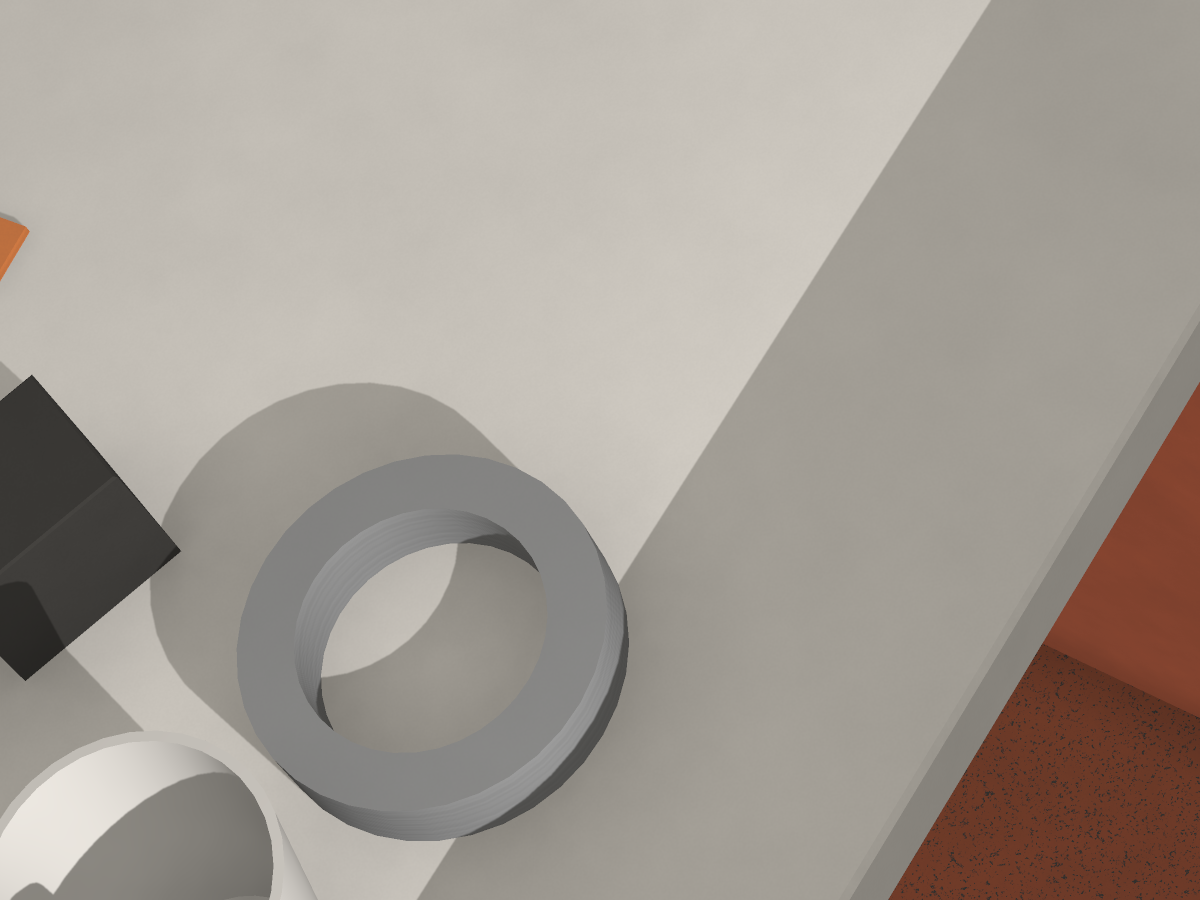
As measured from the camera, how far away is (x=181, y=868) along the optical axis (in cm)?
108.7

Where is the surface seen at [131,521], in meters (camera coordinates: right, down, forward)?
(-0.138, 0.021, 1.137)

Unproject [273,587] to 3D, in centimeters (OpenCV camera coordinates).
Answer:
(-9.5, 4.0, 112.1)

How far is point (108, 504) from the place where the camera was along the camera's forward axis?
112.5 cm

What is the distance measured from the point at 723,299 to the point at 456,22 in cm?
14.2

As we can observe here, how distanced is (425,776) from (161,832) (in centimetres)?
7.5

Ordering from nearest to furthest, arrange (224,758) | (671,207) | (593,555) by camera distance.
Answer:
(224,758)
(593,555)
(671,207)

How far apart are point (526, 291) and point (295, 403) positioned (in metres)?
0.078

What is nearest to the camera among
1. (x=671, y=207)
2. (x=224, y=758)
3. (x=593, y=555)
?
(x=224, y=758)

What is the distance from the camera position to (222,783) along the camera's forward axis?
104.1 centimetres

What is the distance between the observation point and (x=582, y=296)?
1.166 meters

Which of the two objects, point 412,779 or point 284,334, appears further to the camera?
point 284,334

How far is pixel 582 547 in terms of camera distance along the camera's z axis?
1100 millimetres

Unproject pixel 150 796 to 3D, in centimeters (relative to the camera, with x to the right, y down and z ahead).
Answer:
(-12.3, 9.5, 105.7)

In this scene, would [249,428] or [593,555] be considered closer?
[593,555]

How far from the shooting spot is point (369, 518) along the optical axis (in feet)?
3.684

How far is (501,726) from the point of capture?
1.081 m

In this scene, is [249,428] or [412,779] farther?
[249,428]

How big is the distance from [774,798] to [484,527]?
12.0cm

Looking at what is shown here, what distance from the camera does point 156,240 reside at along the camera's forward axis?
1217 millimetres

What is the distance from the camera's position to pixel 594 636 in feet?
3.563

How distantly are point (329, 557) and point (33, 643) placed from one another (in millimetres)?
97

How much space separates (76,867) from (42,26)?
0.329 meters
